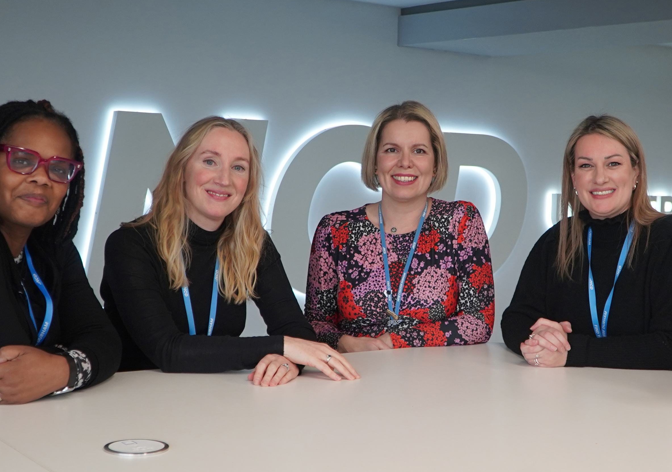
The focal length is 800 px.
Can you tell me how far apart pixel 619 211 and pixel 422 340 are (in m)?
0.84

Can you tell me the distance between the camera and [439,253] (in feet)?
10.1

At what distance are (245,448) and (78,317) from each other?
2.99 ft

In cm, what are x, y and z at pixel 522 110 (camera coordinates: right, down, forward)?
(161, -108, 688)

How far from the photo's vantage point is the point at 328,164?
5832 mm

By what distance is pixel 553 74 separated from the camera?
709 cm

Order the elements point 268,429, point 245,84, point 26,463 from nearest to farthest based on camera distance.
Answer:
point 26,463 < point 268,429 < point 245,84

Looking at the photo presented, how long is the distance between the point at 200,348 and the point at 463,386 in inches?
29.8

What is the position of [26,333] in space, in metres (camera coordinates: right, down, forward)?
(-0.78, 0.25, 2.00)

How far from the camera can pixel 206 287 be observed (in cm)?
260

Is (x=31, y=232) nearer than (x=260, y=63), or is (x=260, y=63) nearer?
(x=31, y=232)

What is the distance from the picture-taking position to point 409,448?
5.26ft

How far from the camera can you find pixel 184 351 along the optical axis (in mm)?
2285

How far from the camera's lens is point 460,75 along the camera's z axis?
6500 millimetres

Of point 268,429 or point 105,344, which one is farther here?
point 105,344

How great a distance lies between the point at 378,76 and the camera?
19.9 ft

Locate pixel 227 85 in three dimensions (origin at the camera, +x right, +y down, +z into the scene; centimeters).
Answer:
(-73, -102, 540)

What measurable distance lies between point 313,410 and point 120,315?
848 mm

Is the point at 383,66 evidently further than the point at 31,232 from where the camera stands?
Yes

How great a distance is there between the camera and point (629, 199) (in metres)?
2.79

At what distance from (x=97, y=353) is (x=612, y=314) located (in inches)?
66.3

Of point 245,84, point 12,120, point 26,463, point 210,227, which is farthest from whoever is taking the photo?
point 245,84

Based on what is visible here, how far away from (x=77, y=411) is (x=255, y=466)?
0.58m
